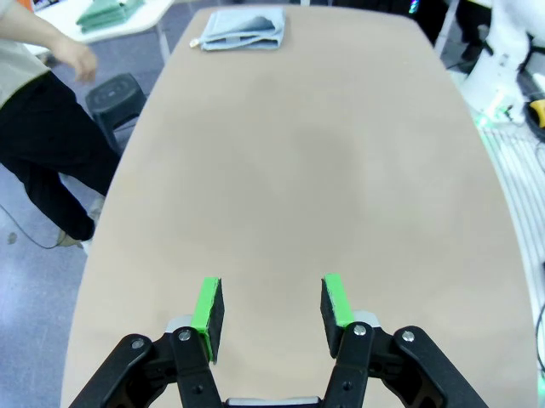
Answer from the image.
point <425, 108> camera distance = 19 inches.
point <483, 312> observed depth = 12 inches.
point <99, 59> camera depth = 88 inches.
